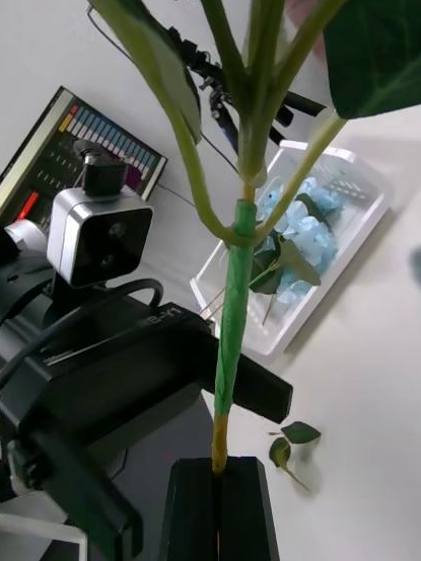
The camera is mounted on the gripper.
1. Depth ordering question: pixel (408, 218) in front of pixel (70, 402) relative to the camera?
[a] Yes
[b] No
b
2. Find the distance between pixel (390, 428) and the camera.
[a] 88.4 centimeters
[b] 295.0 centimeters
[c] 161.5 centimeters
[d] 48.4 centimeters
d
3. What is the distance between the camera and pixel (284, 162)?
[a] 81.7 centimeters
[b] 131.8 centimeters
a
4. nearer the camera? pixel (408, 404) or pixel (233, 15)
[a] pixel (408, 404)
[b] pixel (233, 15)
a
